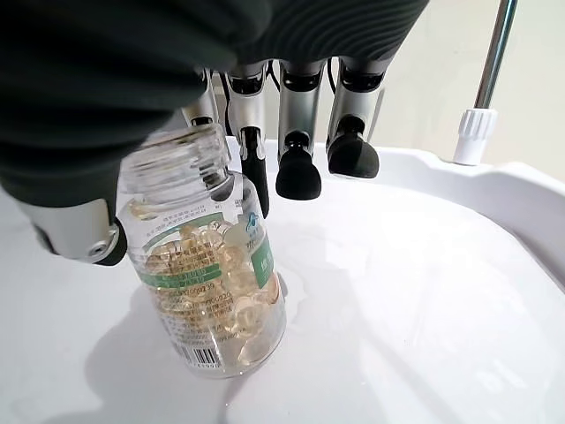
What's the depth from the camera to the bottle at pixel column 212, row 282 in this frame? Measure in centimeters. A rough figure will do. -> 9 centimeters
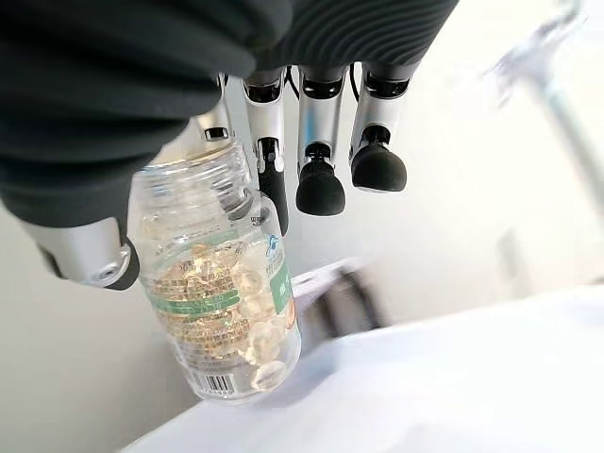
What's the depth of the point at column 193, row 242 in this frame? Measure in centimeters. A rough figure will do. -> 8 centimeters
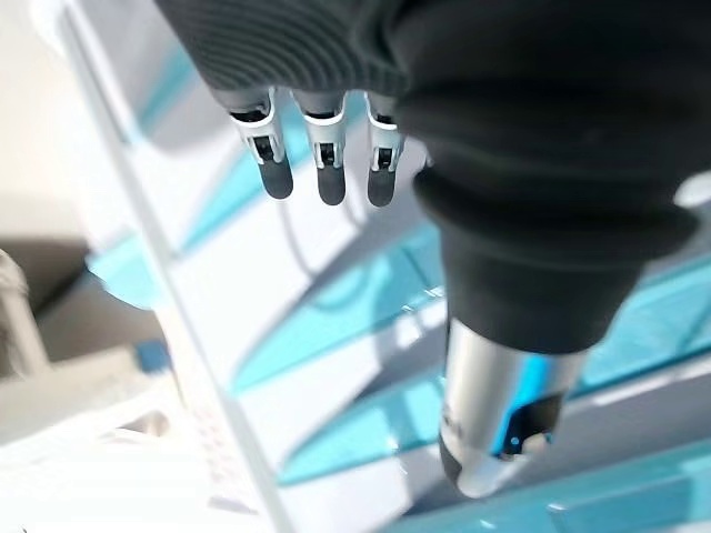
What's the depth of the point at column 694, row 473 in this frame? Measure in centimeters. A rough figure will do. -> 14 centimeters
